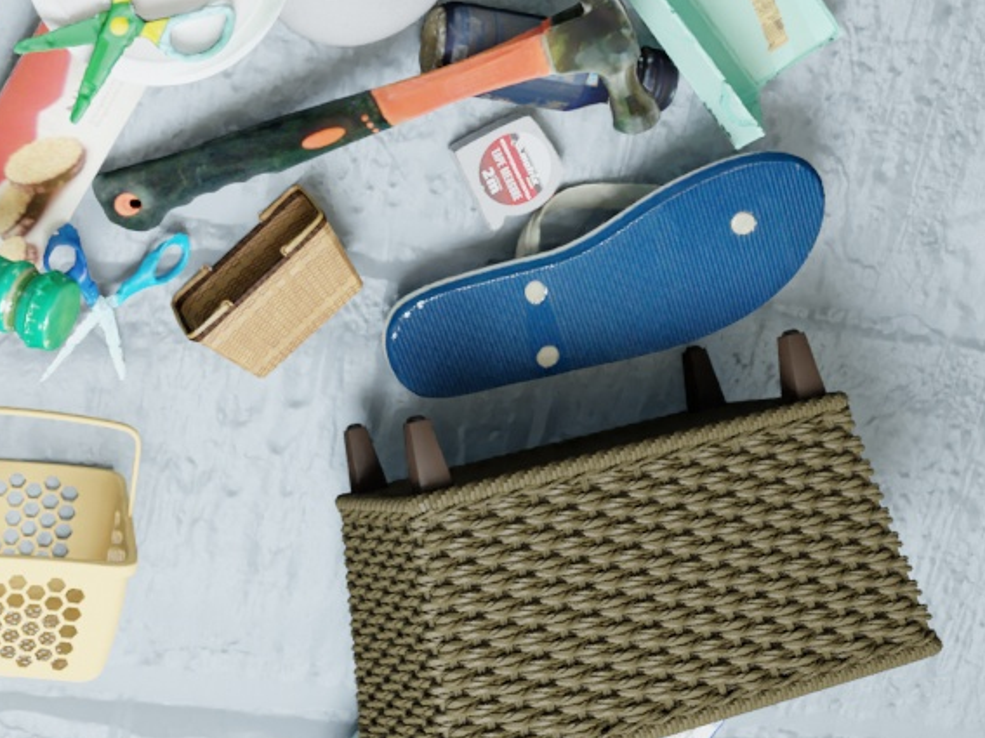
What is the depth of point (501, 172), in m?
1.006
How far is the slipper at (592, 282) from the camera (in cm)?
103.0
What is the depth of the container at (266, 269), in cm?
99.4
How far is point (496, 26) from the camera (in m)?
0.953
